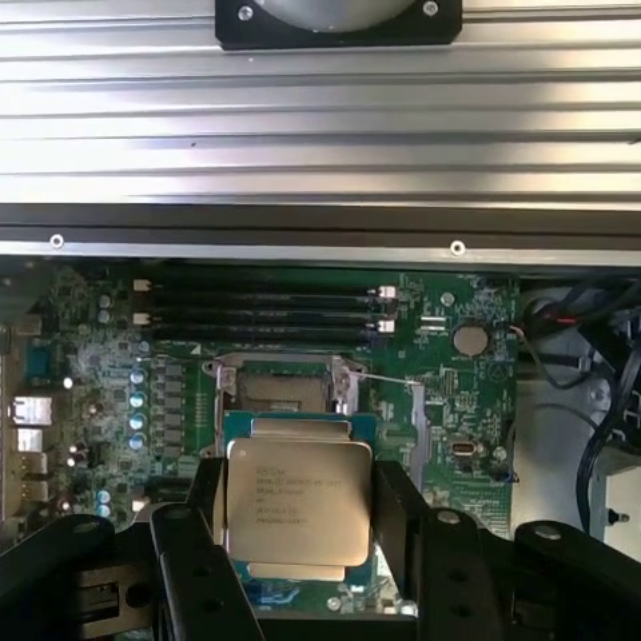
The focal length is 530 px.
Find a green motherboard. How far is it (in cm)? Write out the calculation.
Position in the image: (159, 350)
Edge pixels: (62, 393), (514, 403)
Size in pixels = √((514 − 62)² + (403 − 393)²) = 452 px
Actual size ≈ 28.8 cm
Distance from the camera = focal length × actual size ÷ size in pixels = 530 × 28.8 ÷ 452 = 33.8 cm
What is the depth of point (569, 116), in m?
0.342
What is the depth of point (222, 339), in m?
0.333
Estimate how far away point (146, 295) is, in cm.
32.9
